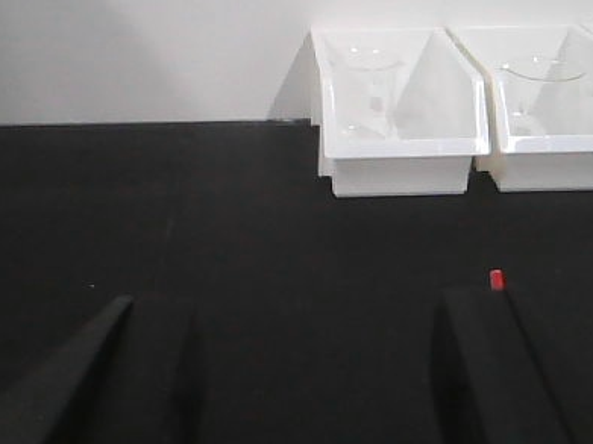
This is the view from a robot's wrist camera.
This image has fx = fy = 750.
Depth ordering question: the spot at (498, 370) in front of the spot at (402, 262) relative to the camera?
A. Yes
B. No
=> A
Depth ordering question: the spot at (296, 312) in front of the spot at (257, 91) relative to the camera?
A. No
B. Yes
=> B
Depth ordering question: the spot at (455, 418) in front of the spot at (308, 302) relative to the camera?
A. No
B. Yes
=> B
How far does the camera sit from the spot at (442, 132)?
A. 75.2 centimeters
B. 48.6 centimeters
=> A
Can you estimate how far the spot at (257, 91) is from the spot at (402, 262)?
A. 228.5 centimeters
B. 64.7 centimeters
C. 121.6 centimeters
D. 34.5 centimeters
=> D
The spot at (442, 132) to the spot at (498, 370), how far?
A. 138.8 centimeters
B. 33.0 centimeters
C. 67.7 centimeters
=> C
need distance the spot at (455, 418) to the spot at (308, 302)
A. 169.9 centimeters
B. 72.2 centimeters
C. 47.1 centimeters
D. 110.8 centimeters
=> C
